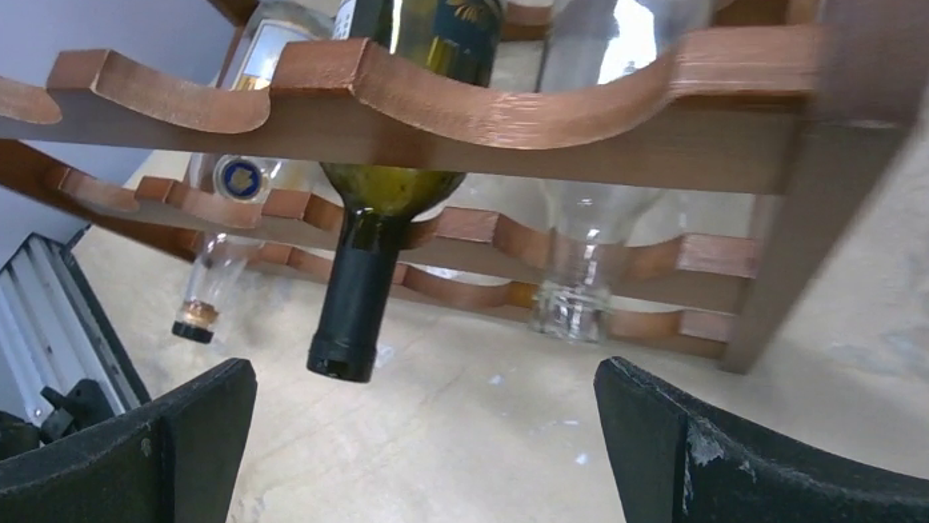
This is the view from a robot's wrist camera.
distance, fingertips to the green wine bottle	6 in
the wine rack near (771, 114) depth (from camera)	4 in
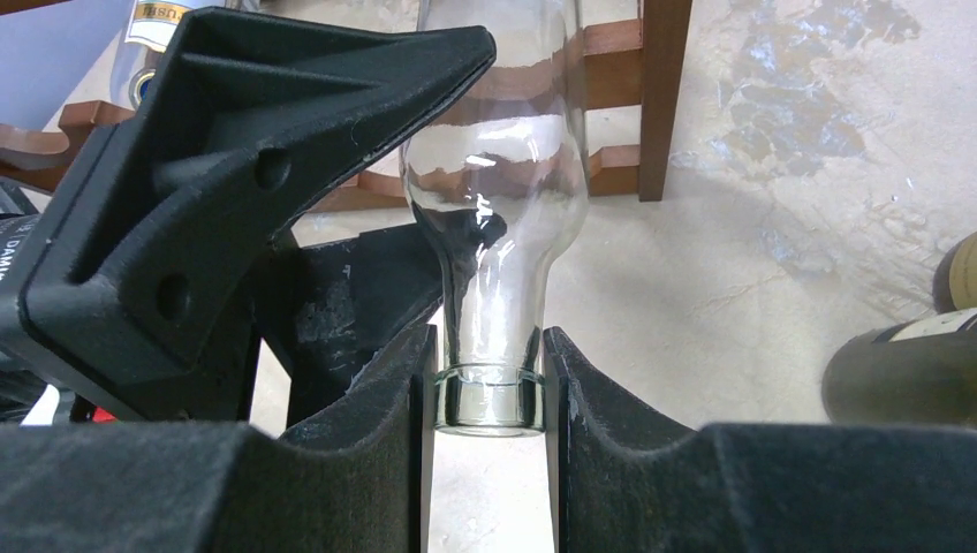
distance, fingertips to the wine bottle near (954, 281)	10 in
